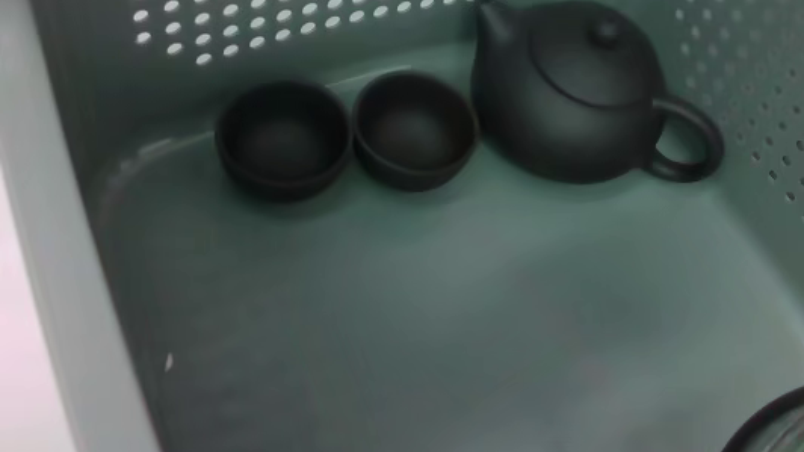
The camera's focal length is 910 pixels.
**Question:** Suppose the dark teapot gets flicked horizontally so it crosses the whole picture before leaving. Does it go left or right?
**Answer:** left

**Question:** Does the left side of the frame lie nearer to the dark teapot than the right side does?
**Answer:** no

